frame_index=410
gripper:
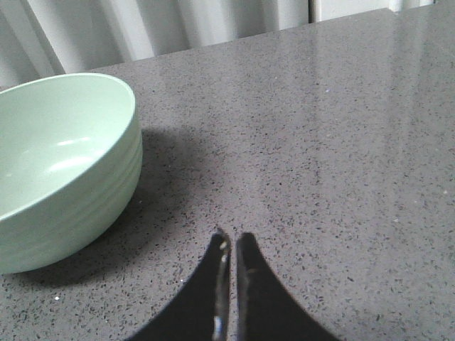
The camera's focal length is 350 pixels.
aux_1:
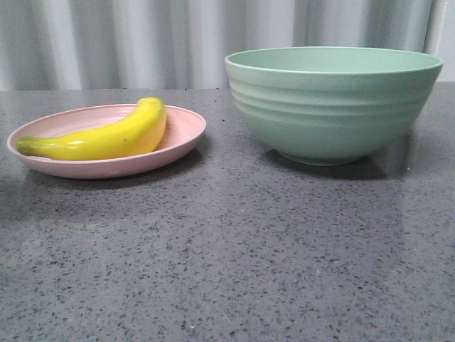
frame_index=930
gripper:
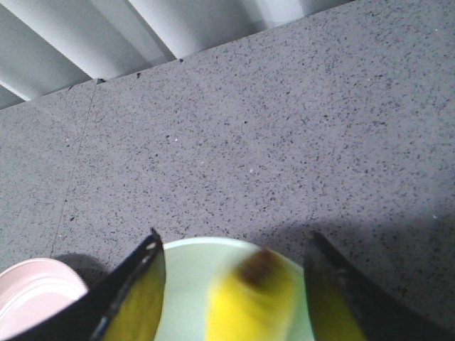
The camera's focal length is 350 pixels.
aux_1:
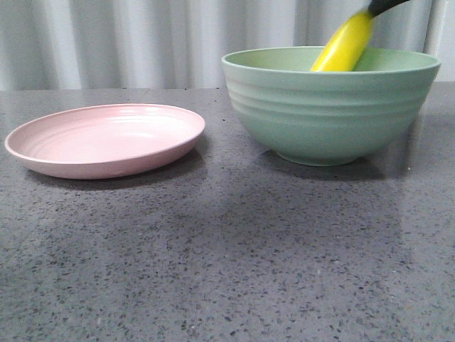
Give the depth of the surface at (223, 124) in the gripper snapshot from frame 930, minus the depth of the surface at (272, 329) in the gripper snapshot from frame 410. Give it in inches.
11.1 inches
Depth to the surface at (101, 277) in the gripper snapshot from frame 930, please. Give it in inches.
12.8 inches
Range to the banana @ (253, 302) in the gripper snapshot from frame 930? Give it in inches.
5.7 inches
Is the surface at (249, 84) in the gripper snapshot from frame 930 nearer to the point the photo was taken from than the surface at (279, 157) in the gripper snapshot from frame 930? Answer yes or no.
no
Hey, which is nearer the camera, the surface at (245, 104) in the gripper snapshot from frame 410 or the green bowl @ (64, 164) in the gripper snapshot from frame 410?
the green bowl @ (64, 164) in the gripper snapshot from frame 410
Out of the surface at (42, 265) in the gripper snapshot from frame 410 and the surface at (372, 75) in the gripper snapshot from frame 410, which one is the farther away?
the surface at (372, 75) in the gripper snapshot from frame 410
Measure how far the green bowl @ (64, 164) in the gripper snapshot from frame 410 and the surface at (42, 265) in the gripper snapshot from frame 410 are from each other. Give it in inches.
5.5 inches
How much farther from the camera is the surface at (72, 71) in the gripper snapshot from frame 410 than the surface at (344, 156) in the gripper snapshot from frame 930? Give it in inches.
13.7 inches
